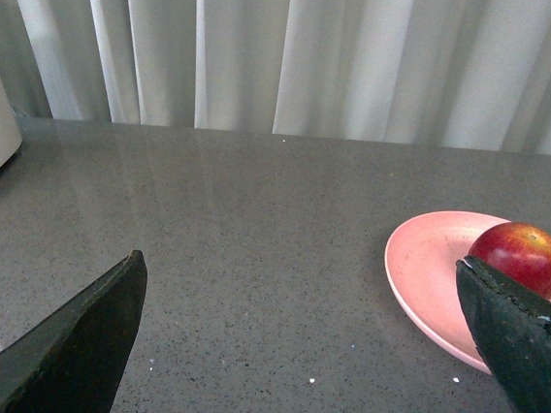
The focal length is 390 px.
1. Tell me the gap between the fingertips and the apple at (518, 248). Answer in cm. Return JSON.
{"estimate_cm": 35.8}
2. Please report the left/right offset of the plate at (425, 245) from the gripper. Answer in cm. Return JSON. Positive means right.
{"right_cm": 18.6}
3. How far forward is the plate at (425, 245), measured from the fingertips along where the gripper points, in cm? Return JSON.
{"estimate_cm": 28.5}
